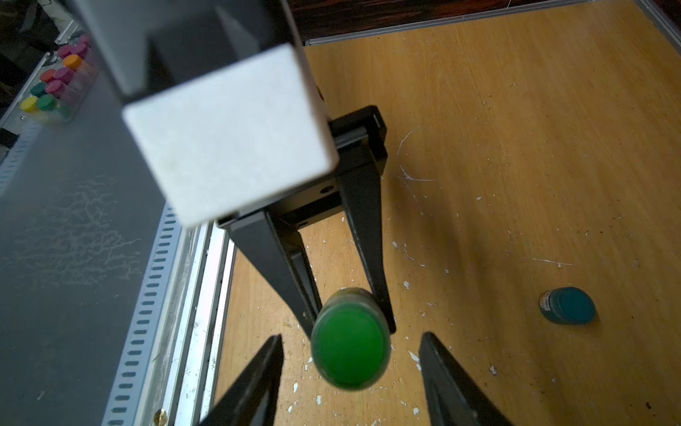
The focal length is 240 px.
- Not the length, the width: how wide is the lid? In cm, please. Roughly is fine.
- 3 centimetres.
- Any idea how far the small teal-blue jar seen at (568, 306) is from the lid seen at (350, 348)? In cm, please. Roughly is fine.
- 26 centimetres.
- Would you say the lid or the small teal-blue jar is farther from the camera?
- The small teal-blue jar.
